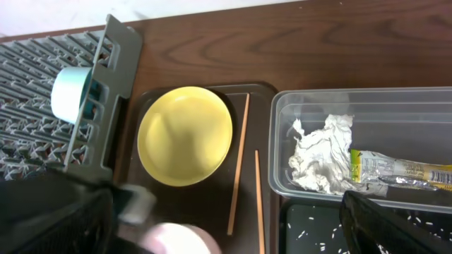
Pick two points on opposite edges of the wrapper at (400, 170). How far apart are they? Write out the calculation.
True span ≈ 3.6 cm
Edges: (399, 186), (402, 159)
Span in the image = √((402 - 399)² + (186 - 159)²) = 27 px
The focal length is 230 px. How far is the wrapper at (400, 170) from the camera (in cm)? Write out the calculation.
Depth = focal length × true span / span in the image = 230 × 3.6 / 27 = 30.7 cm
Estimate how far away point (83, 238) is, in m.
0.079
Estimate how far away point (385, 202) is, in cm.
28.6
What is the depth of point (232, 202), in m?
0.371
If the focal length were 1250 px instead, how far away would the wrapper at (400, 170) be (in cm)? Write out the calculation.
Depth = focal length × true span / span in the image = 1250 × 3.6 / 27 = 166.7 cm
